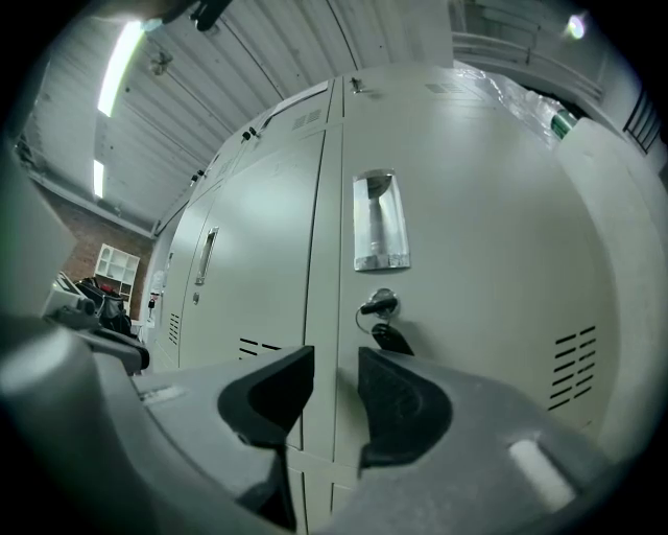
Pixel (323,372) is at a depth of 12 cm.
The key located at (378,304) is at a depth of 11 cm.
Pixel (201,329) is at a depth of 20 cm.
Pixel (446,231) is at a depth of 11 cm.
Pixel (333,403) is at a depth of 11 cm.
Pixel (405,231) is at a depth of 13 cm.
